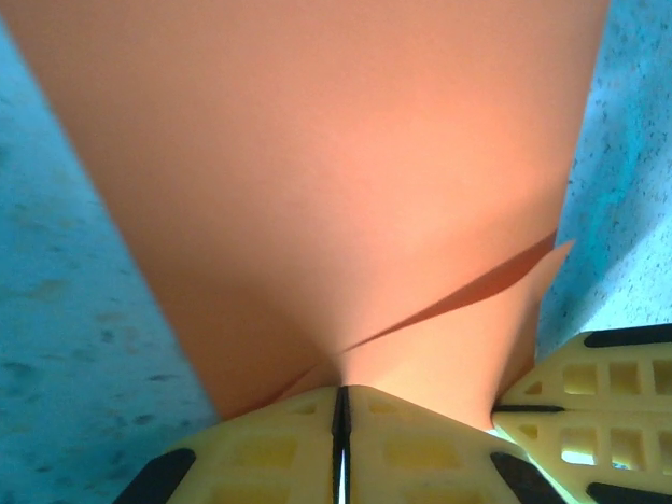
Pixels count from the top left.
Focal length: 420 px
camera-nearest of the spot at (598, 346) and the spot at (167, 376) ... The spot at (167, 376).
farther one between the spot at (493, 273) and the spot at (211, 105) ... The spot at (493, 273).
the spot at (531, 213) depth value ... 116 millimetres.
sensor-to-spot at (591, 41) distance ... 106 millimetres.
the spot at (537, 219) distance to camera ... 119 millimetres.
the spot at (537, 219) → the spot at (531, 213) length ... 5 millimetres.
